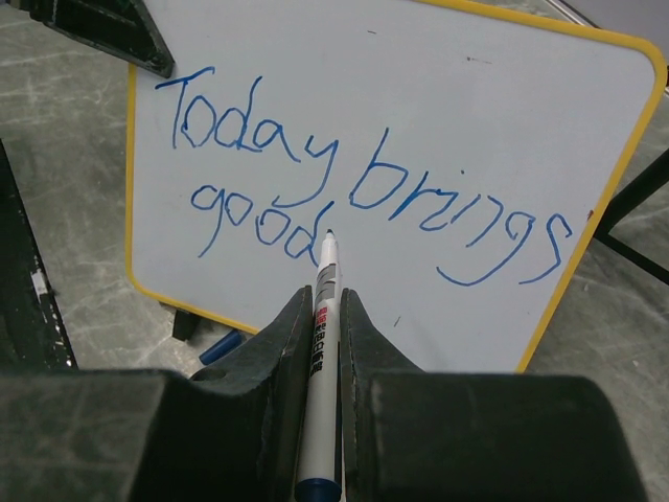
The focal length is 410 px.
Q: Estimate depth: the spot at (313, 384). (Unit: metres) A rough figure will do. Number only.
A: 0.11
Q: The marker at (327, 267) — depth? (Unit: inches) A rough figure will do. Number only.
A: 7
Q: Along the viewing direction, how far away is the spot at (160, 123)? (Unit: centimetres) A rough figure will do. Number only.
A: 32
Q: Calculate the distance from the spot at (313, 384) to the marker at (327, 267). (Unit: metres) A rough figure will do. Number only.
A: 0.06
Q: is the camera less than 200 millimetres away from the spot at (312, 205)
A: No.
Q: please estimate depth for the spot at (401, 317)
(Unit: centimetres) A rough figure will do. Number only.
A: 32
